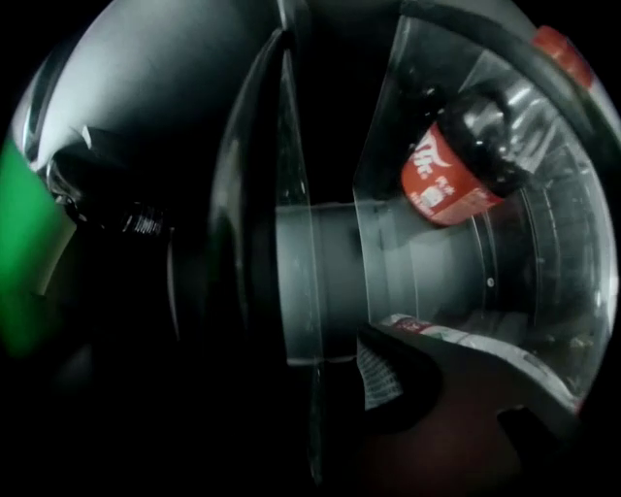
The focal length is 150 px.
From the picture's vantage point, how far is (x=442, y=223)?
0.086m

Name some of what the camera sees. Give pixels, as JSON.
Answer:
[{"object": "cola bottle", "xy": [456, 179]}, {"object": "clear shelf", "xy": [295, 243]}]

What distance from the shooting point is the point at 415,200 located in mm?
90
